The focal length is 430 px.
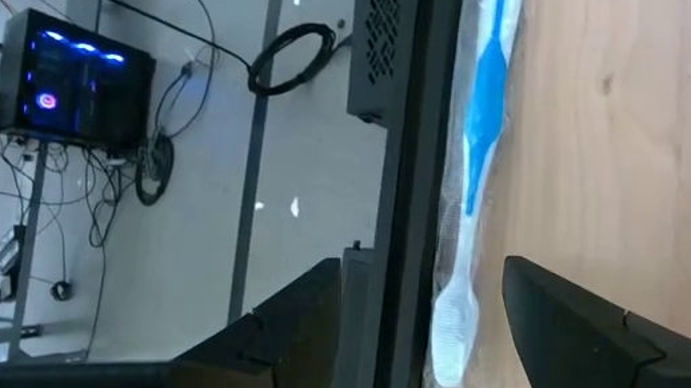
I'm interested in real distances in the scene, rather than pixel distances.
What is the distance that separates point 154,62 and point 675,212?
88.09 inches

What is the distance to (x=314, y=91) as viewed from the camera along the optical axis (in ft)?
4.478

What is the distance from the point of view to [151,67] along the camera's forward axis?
2.040 meters

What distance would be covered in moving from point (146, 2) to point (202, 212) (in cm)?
117.6

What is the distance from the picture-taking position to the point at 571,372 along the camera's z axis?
0.072 m

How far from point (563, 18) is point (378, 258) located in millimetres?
92

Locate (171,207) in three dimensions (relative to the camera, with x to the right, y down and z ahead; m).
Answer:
(-0.701, 0.054, 1.806)

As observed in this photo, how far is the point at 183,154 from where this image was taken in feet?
5.881

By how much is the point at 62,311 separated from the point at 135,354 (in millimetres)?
778

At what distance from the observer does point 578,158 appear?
0.390 ft

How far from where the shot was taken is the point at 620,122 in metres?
0.113

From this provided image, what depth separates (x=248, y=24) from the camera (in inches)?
63.68

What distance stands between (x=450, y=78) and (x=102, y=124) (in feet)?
6.834

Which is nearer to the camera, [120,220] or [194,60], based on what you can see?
[194,60]

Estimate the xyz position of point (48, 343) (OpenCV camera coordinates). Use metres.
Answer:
(-1.559, 0.789, 2.382)

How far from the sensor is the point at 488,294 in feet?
0.425

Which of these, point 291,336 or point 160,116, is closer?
point 291,336

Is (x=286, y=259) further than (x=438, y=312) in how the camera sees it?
Yes

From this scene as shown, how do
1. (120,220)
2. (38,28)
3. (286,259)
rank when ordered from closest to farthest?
1. (286,259)
2. (38,28)
3. (120,220)

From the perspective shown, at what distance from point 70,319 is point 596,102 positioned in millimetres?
2686

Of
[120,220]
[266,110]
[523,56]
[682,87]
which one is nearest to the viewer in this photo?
[682,87]

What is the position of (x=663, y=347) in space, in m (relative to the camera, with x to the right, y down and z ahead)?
(0.046, 0.022, 0.059)

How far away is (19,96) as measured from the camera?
1696 mm
